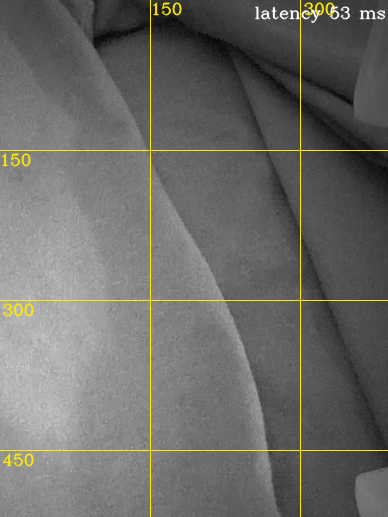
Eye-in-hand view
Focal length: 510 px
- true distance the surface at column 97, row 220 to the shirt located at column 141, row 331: 49 mm
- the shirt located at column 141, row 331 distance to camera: 180 mm
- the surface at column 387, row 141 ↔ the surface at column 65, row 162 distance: 125 mm
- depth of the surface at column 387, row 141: 189 mm
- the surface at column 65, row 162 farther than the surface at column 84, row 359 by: 34 mm
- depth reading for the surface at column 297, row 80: 217 mm
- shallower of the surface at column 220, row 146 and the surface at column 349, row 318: The surface at column 349, row 318
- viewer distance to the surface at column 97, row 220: 200 mm
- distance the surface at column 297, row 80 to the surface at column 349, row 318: 103 mm
